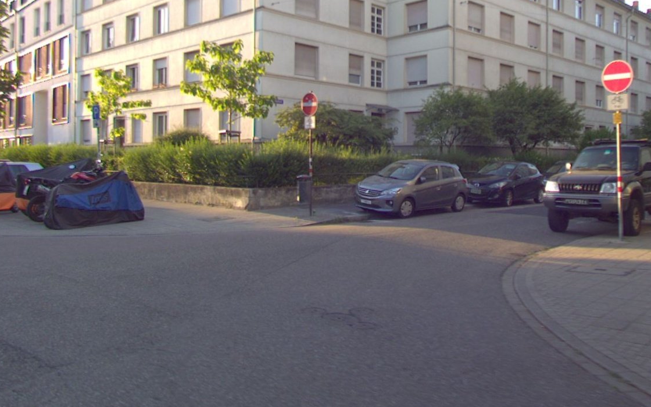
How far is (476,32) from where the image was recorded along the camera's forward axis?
31.7 m

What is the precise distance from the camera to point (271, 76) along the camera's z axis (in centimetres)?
2726

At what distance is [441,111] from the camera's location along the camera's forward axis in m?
24.9

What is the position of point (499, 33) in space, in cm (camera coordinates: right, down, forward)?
(1031, -978, 3302)

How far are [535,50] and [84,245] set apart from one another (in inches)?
1275

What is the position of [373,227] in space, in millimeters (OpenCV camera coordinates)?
(1067, 497, 12707)

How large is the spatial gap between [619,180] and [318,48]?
20632 millimetres

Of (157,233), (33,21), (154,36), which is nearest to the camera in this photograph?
(157,233)

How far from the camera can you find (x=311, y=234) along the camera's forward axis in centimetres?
1180

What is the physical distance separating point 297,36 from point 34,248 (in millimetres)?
20292

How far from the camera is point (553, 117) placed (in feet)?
89.9

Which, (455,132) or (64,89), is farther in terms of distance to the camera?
(64,89)

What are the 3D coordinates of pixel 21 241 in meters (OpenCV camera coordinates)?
(-5.61, 0.66, 11.32)

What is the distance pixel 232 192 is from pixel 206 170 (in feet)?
5.16

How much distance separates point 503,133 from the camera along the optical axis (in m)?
28.0

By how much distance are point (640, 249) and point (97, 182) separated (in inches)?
458

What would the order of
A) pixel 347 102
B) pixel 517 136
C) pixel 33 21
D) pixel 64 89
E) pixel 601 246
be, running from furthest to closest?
pixel 33 21 → pixel 64 89 → pixel 347 102 → pixel 517 136 → pixel 601 246

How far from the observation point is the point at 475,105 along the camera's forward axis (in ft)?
77.6

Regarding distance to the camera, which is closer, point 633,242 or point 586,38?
point 633,242

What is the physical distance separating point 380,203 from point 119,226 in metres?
6.36

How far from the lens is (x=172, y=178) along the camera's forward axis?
762 inches

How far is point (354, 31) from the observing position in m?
31.1

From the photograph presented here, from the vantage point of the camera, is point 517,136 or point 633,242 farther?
point 517,136
